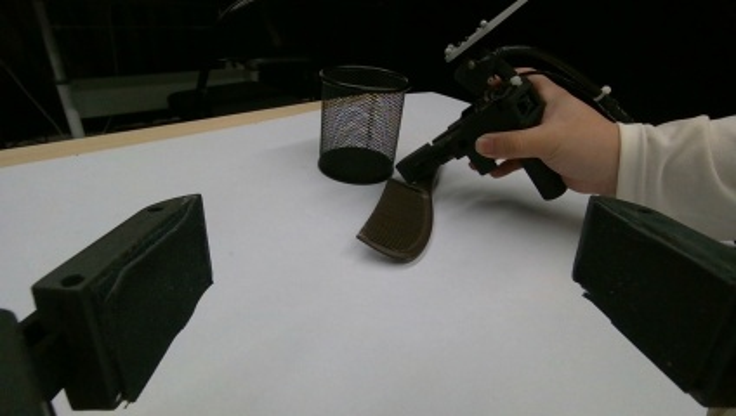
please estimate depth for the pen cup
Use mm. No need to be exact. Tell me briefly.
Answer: Depth: 331 mm.
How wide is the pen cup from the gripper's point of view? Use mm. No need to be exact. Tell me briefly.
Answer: Roughly 76 mm.
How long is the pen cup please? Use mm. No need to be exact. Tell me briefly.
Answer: Around 126 mm long.
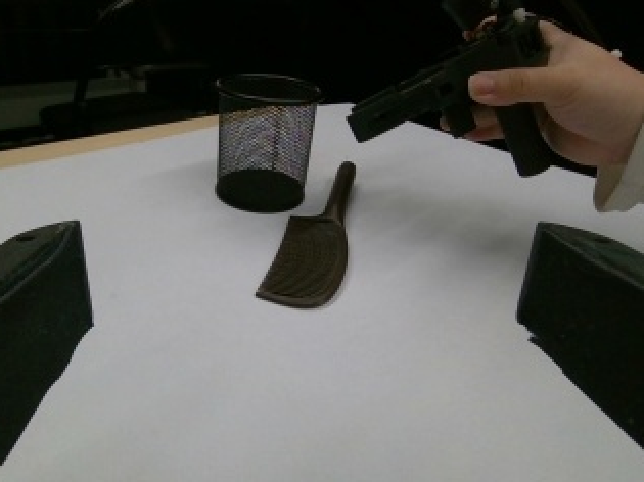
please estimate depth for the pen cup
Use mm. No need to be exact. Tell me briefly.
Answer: Depth: 332 mm.
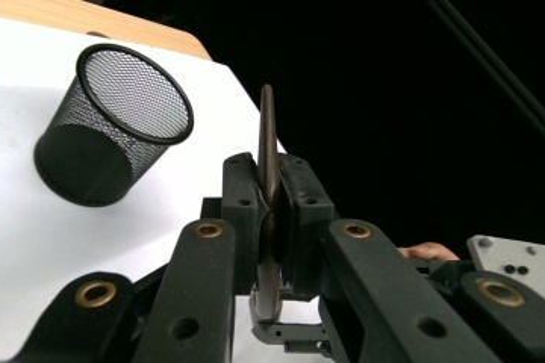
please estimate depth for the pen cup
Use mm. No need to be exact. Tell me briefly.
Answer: Depth: 232 mm.
